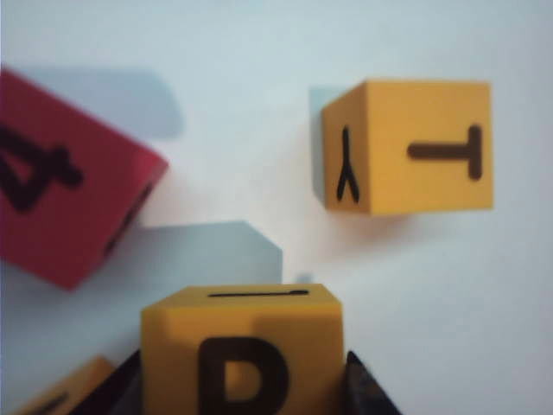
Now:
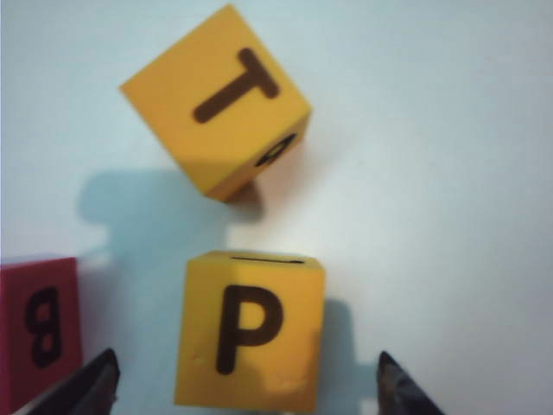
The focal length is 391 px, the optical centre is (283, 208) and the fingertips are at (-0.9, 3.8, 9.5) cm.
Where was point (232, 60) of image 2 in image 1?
[463, 127]
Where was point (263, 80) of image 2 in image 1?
[474, 161]
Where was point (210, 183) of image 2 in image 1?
[383, 213]
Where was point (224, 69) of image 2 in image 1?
[453, 130]
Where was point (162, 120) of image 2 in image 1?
[381, 133]
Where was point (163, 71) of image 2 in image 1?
[409, 94]
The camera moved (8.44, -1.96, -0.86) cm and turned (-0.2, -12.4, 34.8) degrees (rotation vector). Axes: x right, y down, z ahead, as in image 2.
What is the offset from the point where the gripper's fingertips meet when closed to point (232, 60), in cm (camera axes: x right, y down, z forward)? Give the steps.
Match in image 1: (463, 127)
Lens distortion: small
Without the rotation = (463, 127) rotated by (0.2, 12.4, -34.8) degrees = (480, -9)
Parallax in x = 480 - 232 = 248 px
Pixels from centre = 480 - 283 = 197 px
Depth = (focal length * move right - pixels from centre * move ahead) / parallax = (391 * 8.44 - 197 * (-0.86)) / 248 = (3300.04 - (-169.42)) / 248 = 3469.46 / 248 = 14.0 cm
Right of the camera = (x - centre x) * depth / focal length = (232 - 283) * 14.0 / 391 = -1.8 cm
Down from the camera = (y - centre y) * depth / focal length = (60 - 208) * 14.0 / 391 = -5.3 cm
From the fingertips = (right, down, depth) - fingertips = (-1.8, -5.3, 14.0) - (-0.9, 3.8, 9.5) = (-0.9, -9.1, 4.5) cm
Would the fingertips close on that exact spot? no
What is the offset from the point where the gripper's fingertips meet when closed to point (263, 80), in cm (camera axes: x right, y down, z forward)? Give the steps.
Match in image 1: (474, 161)
Lens distortion: small
Without the rotation = (474, 161) rotated by (0.2, 12.4, -34.8) degrees = (514, 13)
Parallax in x = 514 - 263 = 251 px
Pixels from centre = 514 - 283 = 231 px
Depth = (focal length * move right - pixels from centre * move ahead) / parallax = (391 * 8.44 - 231 * (-0.86)) / 251 = (3300.04 - (-198.66)) / 251 = 3498.7 / 251 = 13.9 cm
Right of the camera = (x - centre x) * depth / focal length = (263 - 283) * 13.9 / 391 = -0.7 cm
Down from the camera = (y - centre y) * depth / focal length = (80 - 208) * 13.9 / 391 = -4.6 cm
From the fingertips = (right, down, depth) - fingertips = (-0.7, -4.6, 13.9) - (-0.9, 3.8, 9.5) = (0.2, -8.4, 4.4) cm
Would the fingertips close on that exact spot? no
